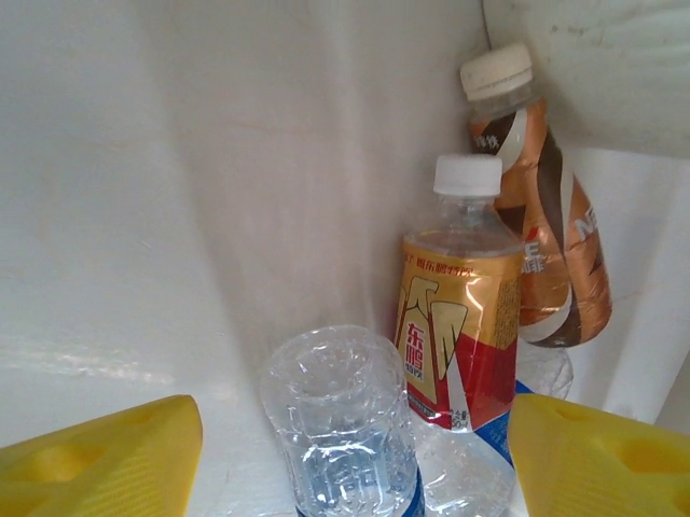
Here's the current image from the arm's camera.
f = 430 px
So how far is the white cap at (469, 175) from the blue label at (414, 500)? Use a full sentence.
The distance separating the white cap at (469, 175) and the blue label at (414, 500) is roughly 15.2 centimeters.
So how far is the spot at pixel (431, 71) from the spot at pixel (490, 82)? Use a full sentence.
The distance separating the spot at pixel (431, 71) and the spot at pixel (490, 82) is roughly 2.9 centimeters.
So how far is the cream cap at (497, 73) from the spot at pixel (171, 296)? Use a full sentence.
The distance separating the cream cap at (497, 73) and the spot at pixel (171, 296) is roughly 17.6 centimeters.
So how far is the spot at pixel (318, 215) from the spot at pixel (346, 66)? Use a full sentence.
The distance separating the spot at pixel (318, 215) and the spot at pixel (346, 66) is roughly 6.6 centimeters.
So how far is the spot at pixel (654, 205) from the spot at pixel (169, 280)? Use a full sentence.
The distance separating the spot at pixel (654, 205) and the spot at pixel (169, 280) is roughly 41.6 centimeters.
what is distance of the white cap at (469, 175) to the camera
Use a full sentence.
From where the picture was taken, the white cap at (469, 175) is about 18.9 centimeters away.
